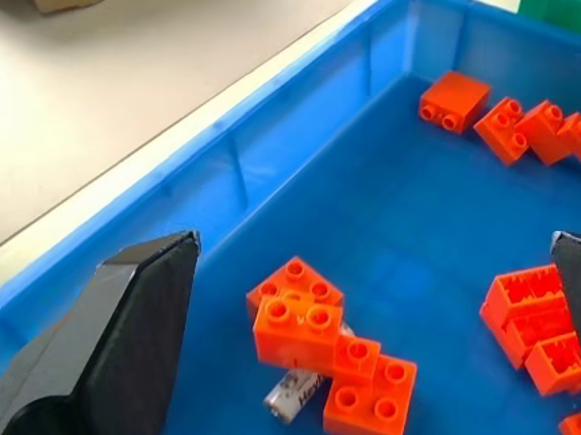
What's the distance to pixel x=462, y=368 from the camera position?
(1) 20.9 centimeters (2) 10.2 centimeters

(1)

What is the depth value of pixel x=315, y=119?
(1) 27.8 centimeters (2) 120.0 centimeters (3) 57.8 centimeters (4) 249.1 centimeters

(1)

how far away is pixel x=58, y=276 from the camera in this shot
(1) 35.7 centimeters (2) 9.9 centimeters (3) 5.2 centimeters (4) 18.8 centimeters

(4)

